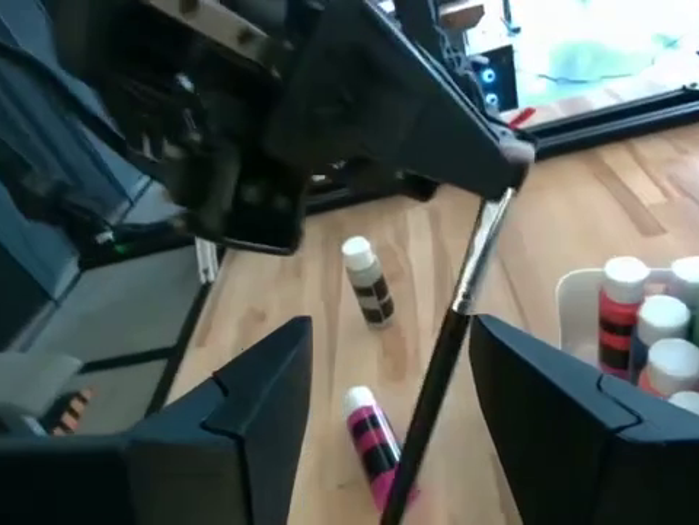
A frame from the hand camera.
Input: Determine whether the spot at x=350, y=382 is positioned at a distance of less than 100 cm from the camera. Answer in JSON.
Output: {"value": true}
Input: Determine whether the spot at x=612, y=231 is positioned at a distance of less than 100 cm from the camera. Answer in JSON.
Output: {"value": true}
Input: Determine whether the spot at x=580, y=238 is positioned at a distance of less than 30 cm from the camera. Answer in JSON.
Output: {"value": false}
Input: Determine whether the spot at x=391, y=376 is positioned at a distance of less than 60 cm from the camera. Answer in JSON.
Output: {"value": true}
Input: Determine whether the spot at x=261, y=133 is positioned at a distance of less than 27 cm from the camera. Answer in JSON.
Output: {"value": true}
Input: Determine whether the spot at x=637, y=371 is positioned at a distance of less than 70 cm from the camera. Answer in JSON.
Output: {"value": true}
